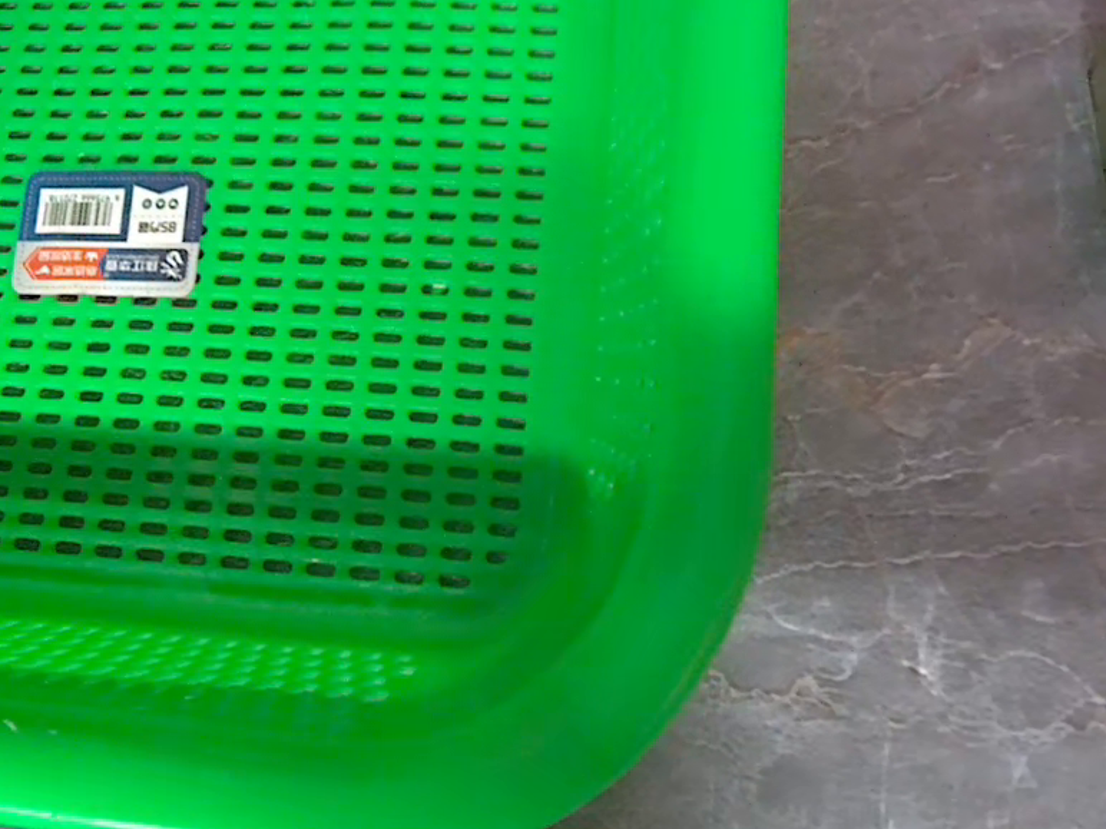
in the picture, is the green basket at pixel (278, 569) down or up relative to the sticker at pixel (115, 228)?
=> down
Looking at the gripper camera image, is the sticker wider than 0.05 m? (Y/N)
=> N
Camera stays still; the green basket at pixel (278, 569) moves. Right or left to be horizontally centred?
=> right
